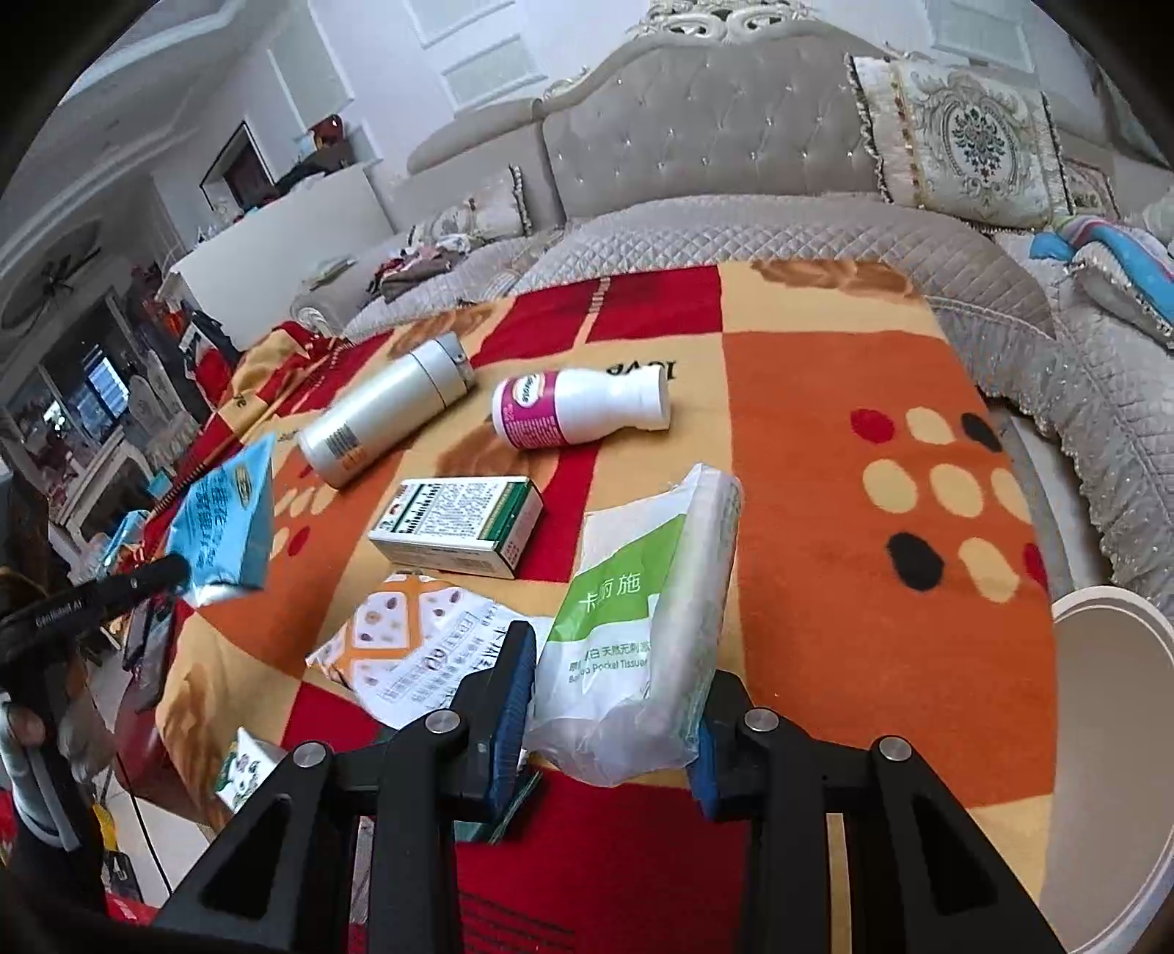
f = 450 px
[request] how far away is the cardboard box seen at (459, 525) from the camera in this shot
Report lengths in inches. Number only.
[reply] 9.4
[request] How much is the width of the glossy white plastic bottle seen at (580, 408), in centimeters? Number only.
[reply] 4.7
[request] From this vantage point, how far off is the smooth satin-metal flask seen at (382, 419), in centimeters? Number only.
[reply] 35.1
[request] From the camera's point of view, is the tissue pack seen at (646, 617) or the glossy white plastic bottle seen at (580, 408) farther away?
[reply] glossy white plastic bottle
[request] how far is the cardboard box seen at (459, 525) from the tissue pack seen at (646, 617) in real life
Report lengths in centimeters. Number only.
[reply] 17.0
